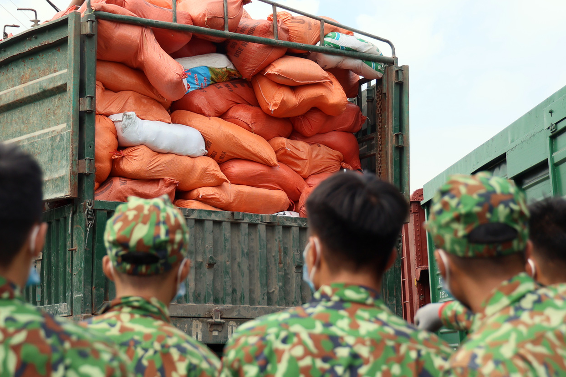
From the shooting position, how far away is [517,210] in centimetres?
167

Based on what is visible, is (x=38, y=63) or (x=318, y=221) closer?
(x=318, y=221)

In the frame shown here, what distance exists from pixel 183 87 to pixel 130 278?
2827 mm

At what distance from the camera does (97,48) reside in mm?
4437

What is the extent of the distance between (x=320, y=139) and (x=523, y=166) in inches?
59.0

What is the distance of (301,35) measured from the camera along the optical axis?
5.08 m

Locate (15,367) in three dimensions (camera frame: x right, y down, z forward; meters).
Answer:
(-0.42, 0.28, 1.30)

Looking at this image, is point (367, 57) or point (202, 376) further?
point (367, 57)

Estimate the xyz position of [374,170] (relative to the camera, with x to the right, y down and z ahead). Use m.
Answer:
(0.58, -0.11, 5.39)

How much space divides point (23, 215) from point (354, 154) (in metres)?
4.13

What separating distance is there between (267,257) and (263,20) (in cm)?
143

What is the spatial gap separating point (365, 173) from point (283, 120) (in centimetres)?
327

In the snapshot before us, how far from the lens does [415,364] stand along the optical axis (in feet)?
5.40

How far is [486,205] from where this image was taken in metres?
1.64

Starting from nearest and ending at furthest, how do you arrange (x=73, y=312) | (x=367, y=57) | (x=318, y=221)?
(x=318, y=221) → (x=73, y=312) → (x=367, y=57)

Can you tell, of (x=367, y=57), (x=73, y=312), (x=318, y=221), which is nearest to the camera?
(x=318, y=221)

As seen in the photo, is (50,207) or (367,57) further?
(367,57)

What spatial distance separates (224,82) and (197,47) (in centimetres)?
26

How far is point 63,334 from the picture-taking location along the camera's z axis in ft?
4.45

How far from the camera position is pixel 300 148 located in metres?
5.10

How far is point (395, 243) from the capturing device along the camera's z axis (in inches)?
70.0

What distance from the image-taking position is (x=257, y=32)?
495cm

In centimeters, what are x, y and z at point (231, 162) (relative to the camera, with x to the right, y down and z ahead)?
(-30, -15, 489)
